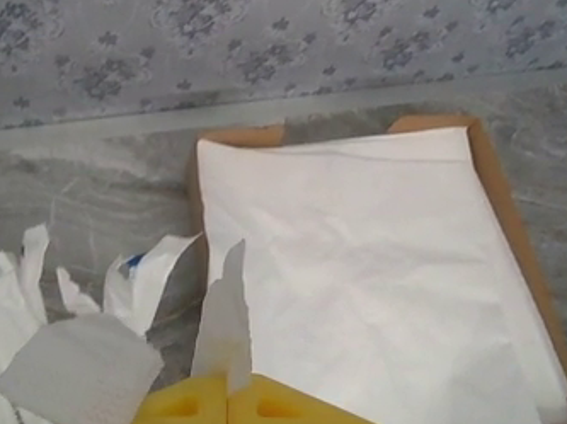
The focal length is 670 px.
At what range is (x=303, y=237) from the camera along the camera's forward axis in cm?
43.2

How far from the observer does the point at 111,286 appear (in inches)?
9.64

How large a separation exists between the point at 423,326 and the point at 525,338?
0.067 m

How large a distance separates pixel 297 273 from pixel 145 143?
147 mm

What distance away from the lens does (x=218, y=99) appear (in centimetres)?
51.4

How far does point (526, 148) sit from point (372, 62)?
0.148 meters

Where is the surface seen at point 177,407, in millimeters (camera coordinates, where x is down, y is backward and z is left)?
(23, -81, 13)

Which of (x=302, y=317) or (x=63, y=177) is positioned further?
(x=63, y=177)

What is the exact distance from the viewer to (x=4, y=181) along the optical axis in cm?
43.5

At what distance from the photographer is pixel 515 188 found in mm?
542

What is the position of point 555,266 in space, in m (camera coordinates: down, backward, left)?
(0.040, -0.523, -0.201)

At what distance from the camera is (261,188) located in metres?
0.438

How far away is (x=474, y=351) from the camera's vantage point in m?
0.431

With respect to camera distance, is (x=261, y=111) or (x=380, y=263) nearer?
(x=380, y=263)

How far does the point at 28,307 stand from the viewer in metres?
0.220

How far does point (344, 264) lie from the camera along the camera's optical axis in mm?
432

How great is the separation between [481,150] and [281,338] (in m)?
0.204

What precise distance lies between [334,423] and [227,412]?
0.012 meters

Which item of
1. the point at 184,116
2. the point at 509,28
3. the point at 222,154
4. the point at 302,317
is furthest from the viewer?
the point at 509,28

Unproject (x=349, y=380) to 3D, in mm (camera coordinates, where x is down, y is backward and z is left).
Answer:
(97, -399, -37)

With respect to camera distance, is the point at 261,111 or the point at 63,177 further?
the point at 261,111

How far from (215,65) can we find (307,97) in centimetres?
9.8

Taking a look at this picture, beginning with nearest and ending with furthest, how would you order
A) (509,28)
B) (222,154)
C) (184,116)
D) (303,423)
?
(303,423)
(222,154)
(184,116)
(509,28)
